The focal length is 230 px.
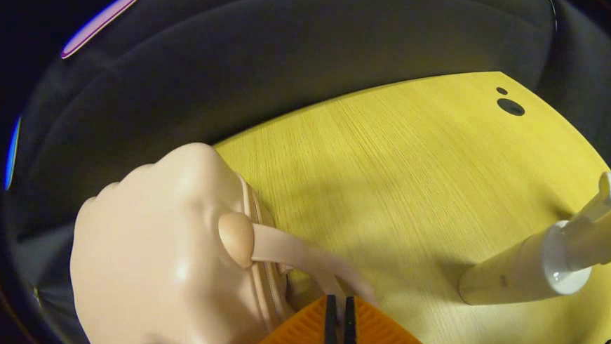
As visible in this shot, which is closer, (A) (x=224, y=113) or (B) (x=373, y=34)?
(B) (x=373, y=34)

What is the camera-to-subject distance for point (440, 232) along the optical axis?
6.90 inches

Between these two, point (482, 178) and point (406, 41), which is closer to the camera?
point (482, 178)

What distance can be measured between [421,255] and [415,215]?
4.6 cm

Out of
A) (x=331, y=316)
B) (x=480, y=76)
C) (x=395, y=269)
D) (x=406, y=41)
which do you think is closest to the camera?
(x=331, y=316)

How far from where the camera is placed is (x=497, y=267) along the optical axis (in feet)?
0.28

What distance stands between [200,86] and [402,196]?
299 mm

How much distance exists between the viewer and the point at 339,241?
7.85 inches

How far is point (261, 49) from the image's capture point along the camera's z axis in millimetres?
242

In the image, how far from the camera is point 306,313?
0.10 m

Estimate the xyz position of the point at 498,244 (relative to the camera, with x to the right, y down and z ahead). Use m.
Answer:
(0.184, 0.074, 0.146)

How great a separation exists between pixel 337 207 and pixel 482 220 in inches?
6.06

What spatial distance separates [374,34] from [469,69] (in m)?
0.24

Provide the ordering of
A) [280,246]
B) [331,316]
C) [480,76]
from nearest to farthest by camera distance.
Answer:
[331,316], [280,246], [480,76]

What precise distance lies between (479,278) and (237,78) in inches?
14.02

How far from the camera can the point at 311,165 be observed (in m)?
0.27

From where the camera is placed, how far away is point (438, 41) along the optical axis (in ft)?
0.84

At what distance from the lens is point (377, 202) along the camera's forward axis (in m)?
0.21

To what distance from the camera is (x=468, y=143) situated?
0.23 m

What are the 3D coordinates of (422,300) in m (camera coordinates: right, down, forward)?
(0.096, 0.122, 0.140)

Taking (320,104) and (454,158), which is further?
(320,104)

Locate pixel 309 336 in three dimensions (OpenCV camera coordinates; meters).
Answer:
(-0.002, 0.085, 0.078)

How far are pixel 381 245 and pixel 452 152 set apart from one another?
6.12 inches
